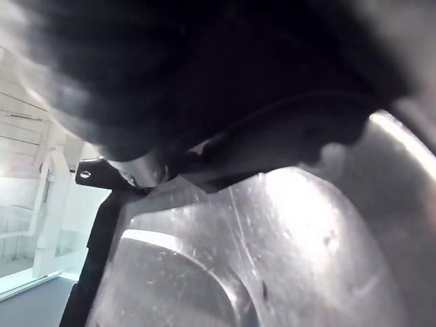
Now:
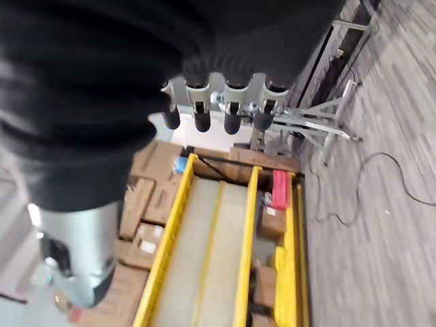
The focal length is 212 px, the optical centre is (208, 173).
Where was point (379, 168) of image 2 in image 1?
out of view
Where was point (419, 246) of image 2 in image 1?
out of view
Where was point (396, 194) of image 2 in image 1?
out of view
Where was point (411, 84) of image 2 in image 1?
out of view
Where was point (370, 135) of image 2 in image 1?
out of view
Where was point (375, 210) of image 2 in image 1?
out of view
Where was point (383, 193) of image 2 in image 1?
out of view
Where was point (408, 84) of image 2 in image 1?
out of view
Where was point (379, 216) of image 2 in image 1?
out of view
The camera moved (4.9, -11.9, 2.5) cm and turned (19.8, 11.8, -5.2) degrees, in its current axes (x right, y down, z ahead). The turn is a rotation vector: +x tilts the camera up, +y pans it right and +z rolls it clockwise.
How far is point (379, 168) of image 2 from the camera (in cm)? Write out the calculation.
Same point in image 1: out of view, so can't triangulate
Depth by eye ≈ 120.8 cm
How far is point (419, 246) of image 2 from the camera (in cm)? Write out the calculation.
Same point in image 1: out of view, so can't triangulate
Depth by eye ≈ 86.4 cm
